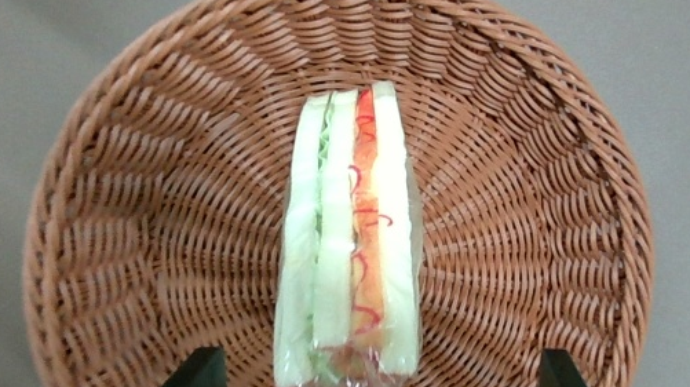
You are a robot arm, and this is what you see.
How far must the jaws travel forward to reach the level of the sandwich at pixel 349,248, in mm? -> ~41 mm
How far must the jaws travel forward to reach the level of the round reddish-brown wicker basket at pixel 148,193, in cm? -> ~12.1 cm
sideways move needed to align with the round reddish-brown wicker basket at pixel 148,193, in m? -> left: 0.132 m
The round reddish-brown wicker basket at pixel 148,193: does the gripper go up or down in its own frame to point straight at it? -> up
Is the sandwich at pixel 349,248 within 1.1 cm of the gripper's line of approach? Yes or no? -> no
